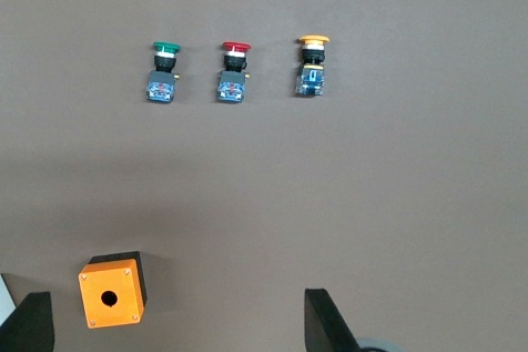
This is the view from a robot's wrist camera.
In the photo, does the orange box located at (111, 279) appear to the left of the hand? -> Yes
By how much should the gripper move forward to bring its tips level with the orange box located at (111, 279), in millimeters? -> 388
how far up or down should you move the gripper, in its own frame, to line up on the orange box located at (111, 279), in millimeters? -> down by 169
